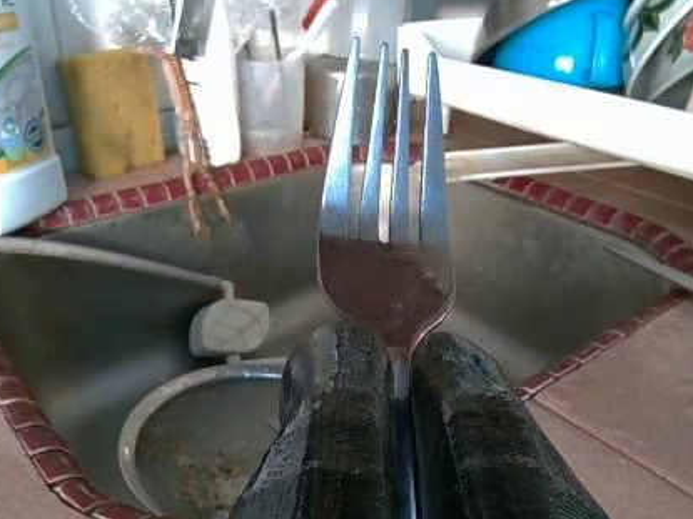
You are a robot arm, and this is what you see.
Query: What's the camera depth reading for the silver metal fork at [383, 201]?
Result: about 0.128m
Query: Give me the direct distance from the silver metal fork at [383, 201] to the point at [172, 484].
Result: about 0.362m
Query: the camera and the point at [136, 209] less than 0.4m apart?
Result: no
Query: Which is farther out, the point at [660, 4] or the point at [172, 484]?
Result: the point at [660, 4]
Query: What's the length of the vector from the point at [374, 284] to the point at [241, 47]?
Result: about 0.466m
